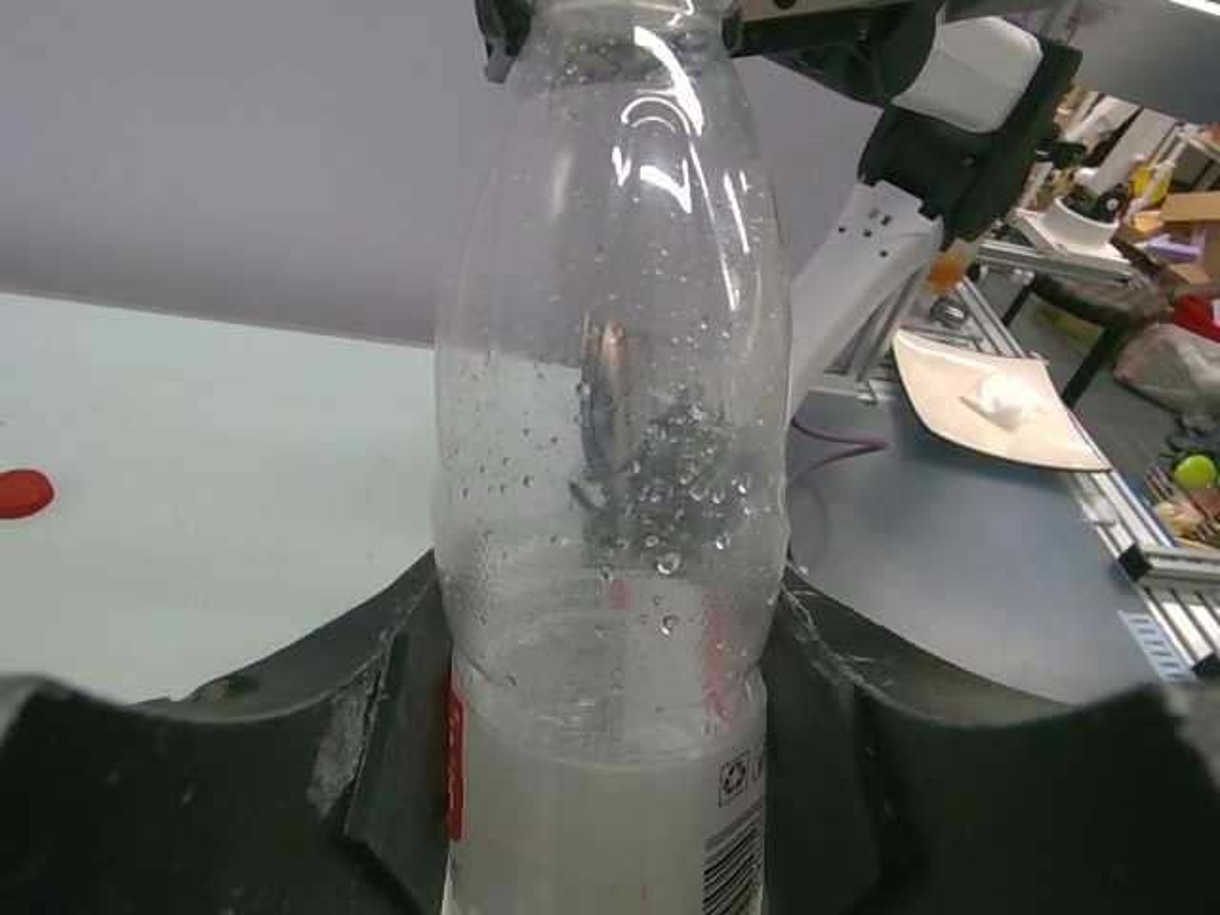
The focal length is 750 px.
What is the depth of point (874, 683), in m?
0.076
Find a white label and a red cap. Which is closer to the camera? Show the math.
White label: pixel (557, 837), depth ≈ 9.8 cm
Red cap: pixel (27, 490), depth ≈ 52.7 cm
Compare the depths: 9.8 < 52.7
Answer: white label
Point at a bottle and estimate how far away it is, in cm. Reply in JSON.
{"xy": [612, 523], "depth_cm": 9.8}
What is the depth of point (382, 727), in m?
0.085
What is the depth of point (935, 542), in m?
0.707
